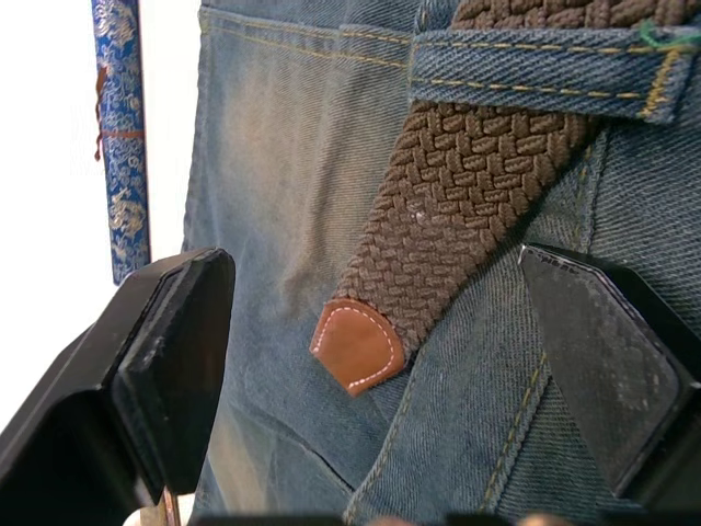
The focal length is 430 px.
the depth at the spot at (617, 293), in inches? Number only.
=> 2.8
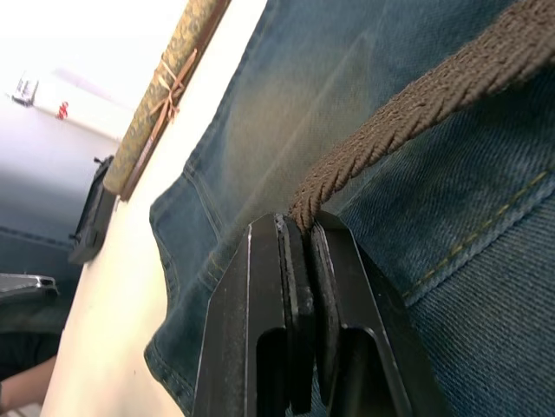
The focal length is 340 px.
the depth at the spot at (401, 173), in inches? Number only.
=> 3.9
